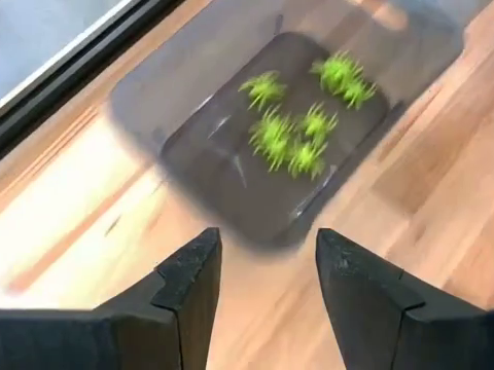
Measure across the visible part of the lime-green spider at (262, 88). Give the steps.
Actual size ≈ 2.6 cm
Endpoints: (255, 77), (271, 102)
Size in pixels = √((271 - 255)² + (102 - 77)²) = 30 px
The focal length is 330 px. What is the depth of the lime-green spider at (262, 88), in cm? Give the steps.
Distance from the camera = focal length · actual size / size in pixels = 330 · 2.6 / 30 = 28.6 cm
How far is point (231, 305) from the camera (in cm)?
23.9
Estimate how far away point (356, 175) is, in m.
0.264
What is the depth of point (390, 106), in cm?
28.1
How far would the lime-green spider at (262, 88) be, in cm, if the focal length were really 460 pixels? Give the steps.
Distance from the camera = focal length · actual size / size in pixels = 460 · 2.6 / 30 = 39.9 cm
